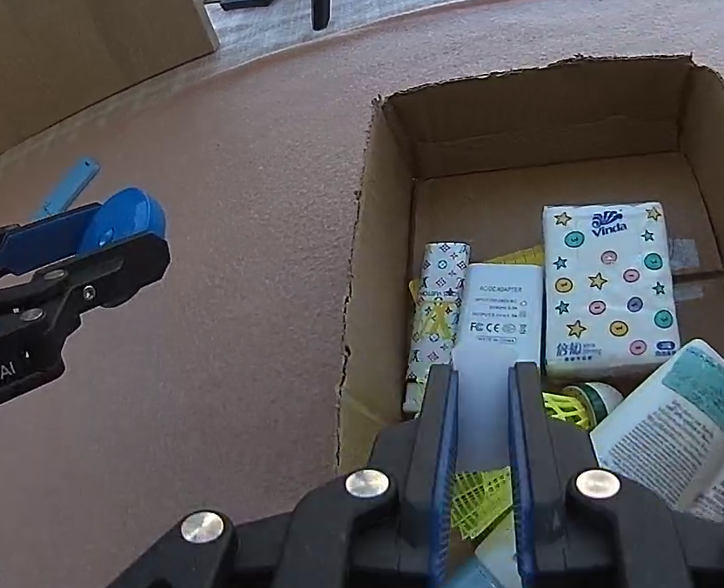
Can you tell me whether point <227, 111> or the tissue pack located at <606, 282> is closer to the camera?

the tissue pack located at <606, 282>

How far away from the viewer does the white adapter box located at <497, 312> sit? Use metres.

It's about 0.215m away.

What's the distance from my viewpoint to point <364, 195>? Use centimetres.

Approximately 22.6cm.

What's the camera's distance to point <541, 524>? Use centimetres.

6.9cm, roughly.

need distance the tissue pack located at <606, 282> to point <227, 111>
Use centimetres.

Just about 32.5cm.

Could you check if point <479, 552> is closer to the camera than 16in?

Yes.

